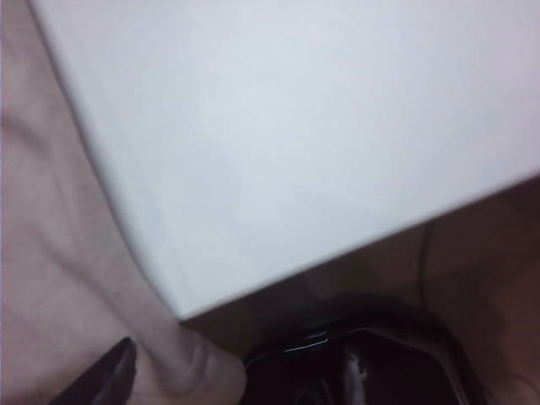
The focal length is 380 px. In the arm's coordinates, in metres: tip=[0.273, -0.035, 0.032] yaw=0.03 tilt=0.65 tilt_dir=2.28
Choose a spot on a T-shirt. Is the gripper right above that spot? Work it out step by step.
T-shirt: at (198, 371)
Where the gripper would land: (250, 341)
Gap right in the image: about -0.020 m
Gap up in the image: about -0.015 m
Image right, in the arm's axes = (cos(yaw), sin(yaw)) = (cos(0.03), sin(0.03)) = (1.000, 0.030)
Image up, in the arm's axes = (-sin(yaw), cos(yaw)) = (-0.030, 1.000)
Move = gap right * image right + gap up * image up = -0.020 * (1.000, 0.030) + (-0.015) * (-0.030, 1.000) = (-0.020, -0.016) m
Goal = tip + move = (0.273, -0.035) + (-0.020, -0.016) = (0.253, -0.051) m
Length of the move = sqrt((-0.020)^2 + (-0.016)^2) = 0.026 m
Lined up (within 0.02 m)? 0.026 >= 0.02, so no
